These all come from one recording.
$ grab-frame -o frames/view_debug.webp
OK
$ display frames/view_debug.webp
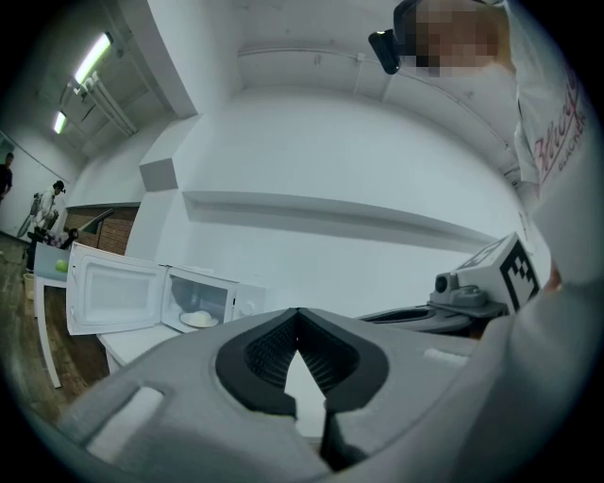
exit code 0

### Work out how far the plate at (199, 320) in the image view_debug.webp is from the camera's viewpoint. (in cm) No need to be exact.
44 centimetres from the camera.

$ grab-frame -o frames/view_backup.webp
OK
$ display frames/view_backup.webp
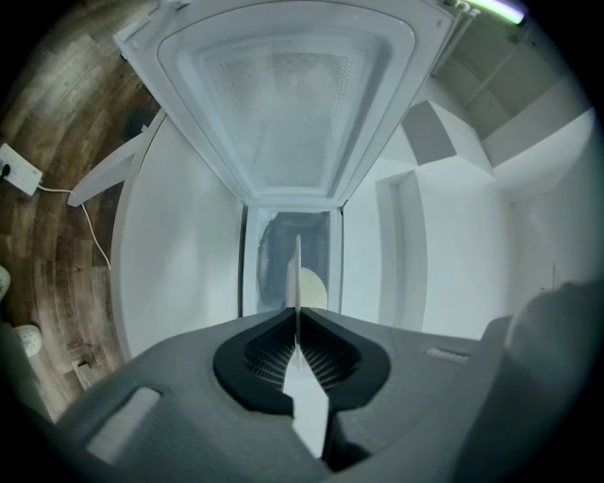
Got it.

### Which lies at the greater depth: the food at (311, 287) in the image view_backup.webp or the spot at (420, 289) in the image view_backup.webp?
The more distant is the spot at (420, 289) in the image view_backup.webp.

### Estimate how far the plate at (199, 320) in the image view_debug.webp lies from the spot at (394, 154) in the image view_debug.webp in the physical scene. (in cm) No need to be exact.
155 centimetres

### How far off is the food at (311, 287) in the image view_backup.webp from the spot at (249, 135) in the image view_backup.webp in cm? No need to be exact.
Best guess: 20 centimetres.

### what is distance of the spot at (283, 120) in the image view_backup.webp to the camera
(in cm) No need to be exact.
Depth: 13 centimetres.

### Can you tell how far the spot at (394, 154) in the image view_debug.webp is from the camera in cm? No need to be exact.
It's roughly 89 centimetres from the lens.

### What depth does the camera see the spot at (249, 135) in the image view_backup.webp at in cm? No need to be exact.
About 15 centimetres from the camera.

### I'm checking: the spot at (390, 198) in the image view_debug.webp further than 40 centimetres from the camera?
Yes.

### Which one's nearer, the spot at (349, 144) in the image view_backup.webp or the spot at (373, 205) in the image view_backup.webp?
It's the spot at (349, 144) in the image view_backup.webp.

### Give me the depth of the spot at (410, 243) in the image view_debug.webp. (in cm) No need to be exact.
Estimated at 85 centimetres.

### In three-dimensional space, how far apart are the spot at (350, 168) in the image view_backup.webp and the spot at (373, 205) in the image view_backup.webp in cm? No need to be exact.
approx 61 centimetres

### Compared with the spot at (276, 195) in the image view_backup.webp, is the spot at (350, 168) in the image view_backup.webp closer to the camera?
Yes.

